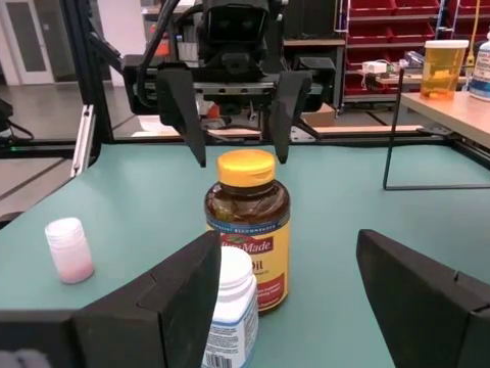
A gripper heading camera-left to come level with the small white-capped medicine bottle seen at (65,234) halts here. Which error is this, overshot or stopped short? Stopped short
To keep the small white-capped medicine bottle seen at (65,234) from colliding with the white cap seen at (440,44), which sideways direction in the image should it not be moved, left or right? Right
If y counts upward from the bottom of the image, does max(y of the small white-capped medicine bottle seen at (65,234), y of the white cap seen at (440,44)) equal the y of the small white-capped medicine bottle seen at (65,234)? No
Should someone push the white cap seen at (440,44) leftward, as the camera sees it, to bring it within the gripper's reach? Yes
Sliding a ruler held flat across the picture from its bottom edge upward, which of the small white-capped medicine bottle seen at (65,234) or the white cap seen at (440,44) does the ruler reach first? The small white-capped medicine bottle
